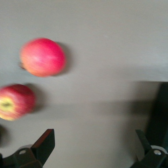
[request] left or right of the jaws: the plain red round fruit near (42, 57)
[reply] Left.
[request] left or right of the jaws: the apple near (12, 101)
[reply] Left.
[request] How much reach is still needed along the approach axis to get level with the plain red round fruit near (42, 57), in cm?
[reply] Around 7.9 centimeters.
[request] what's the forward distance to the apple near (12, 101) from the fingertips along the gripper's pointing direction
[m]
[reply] Around 0.086 meters.
